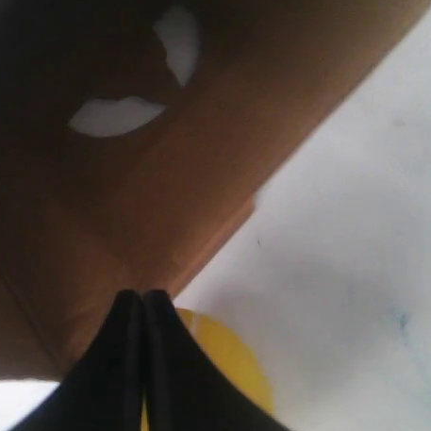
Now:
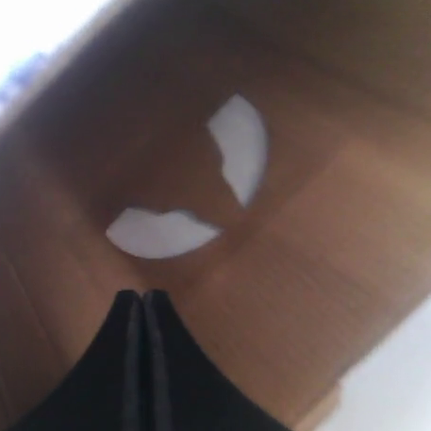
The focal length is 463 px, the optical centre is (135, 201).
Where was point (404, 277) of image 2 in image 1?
[298, 117]
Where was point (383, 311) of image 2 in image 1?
[283, 143]
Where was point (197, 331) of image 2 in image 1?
[149, 180]
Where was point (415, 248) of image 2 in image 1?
[306, 96]
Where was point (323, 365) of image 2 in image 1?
[242, 185]
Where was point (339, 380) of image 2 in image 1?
[256, 192]
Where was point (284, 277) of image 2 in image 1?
[213, 132]
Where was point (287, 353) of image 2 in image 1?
[216, 182]
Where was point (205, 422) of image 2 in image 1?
on the gripper
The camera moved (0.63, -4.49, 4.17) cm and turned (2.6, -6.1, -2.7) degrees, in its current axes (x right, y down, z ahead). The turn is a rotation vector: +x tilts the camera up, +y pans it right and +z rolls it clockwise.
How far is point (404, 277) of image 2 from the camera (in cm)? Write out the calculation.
In image 1: (298, 117)
Lens distortion: small
With the camera's turn undone = (298, 117) rotated by (-2.6, 6.1, 2.7) degrees = (358, 144)
Disparity in y = 144 - 277 = -133 px
Pixels from centre = 144 - 201 = -57 px
Depth = (focal length * move down - pixels from centre * move ahead) / disparity = (463 * (-4.49) - (-57) * 4.17) / (-133) = (-2078.87 - (-237.69)) / (-133) = -1841.18 / (-133) = 13.8 cm
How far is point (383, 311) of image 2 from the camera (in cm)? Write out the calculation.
In image 1: (283, 143)
Lens distortion: small
With the camera's turn undone = (283, 143) rotated by (-2.6, 6.1, 2.7) degrees = (341, 171)
Disparity in y = 171 - 311 = -140 px
Pixels from centre = 171 - 201 = -30 px
Depth = (focal length * move down - pixels from centre * move ahead) / disparity = (463 * (-4.49) - (-30) * 4.17) / (-140) = (-2078.87 - (-125.1)) / (-140) = -1953.77 / (-140) = 14.0 cm
